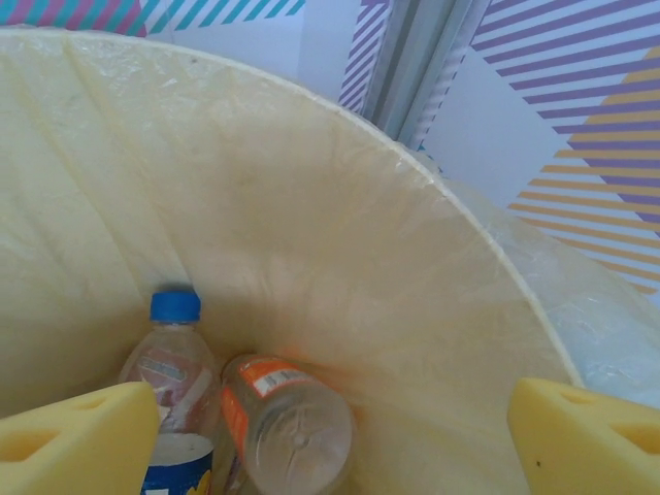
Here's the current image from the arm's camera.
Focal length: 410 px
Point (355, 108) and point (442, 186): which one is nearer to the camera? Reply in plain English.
In the comparison between point (355, 108) and point (442, 186), the closer to the camera is point (442, 186).
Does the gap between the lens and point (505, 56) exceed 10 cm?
yep
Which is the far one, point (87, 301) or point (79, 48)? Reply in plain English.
From the camera's viewpoint, the farther of point (87, 301) and point (79, 48) is point (87, 301).
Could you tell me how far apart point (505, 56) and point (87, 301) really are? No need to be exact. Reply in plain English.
A straight line from point (505, 56) to point (87, 301) would be 28 cm long.
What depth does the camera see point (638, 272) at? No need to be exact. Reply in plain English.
The distance from the camera to point (638, 272) is 21 cm.
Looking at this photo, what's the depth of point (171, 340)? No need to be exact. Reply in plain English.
Along the camera's viewing axis, point (171, 340) is 24 cm out.
